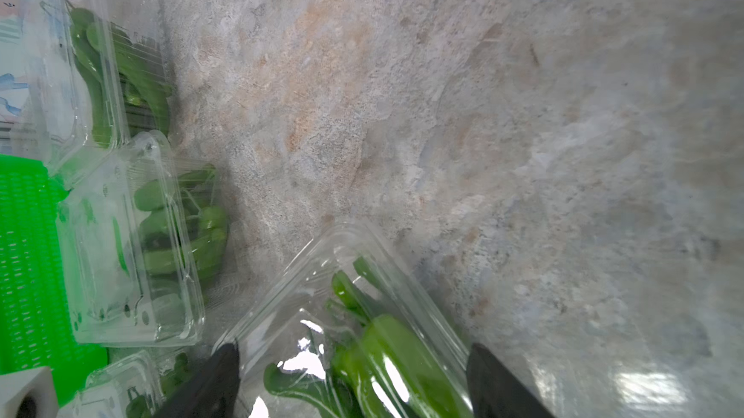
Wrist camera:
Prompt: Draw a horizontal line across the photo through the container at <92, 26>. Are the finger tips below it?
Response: yes

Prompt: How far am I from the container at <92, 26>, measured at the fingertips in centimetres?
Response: 30.4

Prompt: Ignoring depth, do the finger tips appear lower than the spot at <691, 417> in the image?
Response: no

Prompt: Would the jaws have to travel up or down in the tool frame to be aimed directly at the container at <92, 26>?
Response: up

